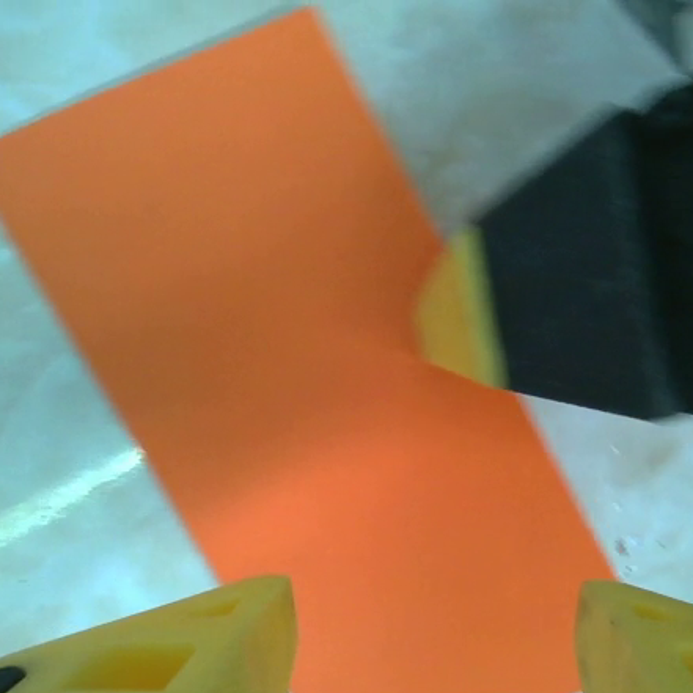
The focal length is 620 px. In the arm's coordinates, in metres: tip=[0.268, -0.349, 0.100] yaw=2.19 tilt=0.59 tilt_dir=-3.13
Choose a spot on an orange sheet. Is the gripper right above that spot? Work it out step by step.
Orange sheet: at (217, 220)
Going straight down, the gripper lands at: (326, 509)
Gap right in the image ≈ -0.031 m
Gap up in the image ≈ 0.079 m
Image right, in the arm's axes = (cos(yaw), sin(yaw)) = (cos(2.19), sin(2.19)) = (-0.580, 0.814)
Image up, in the arm's axes = (-sin(yaw), cos(yaw)) = (-0.814, -0.580)
Move = gap right × image right + gap up × image up = -0.031 × (-0.580, 0.814) + 0.079 × (-0.814, -0.580) = (-0.046, -0.071) m
Goal = tip + move = (0.268, -0.349) + (-0.046, -0.071) = (0.222, -0.420) m
Length of the move = √((-0.046)² + (-0.071)²) = 0.085 m
Lined up (within 0.02 m)? 0.085 ≥ 0.02, so no
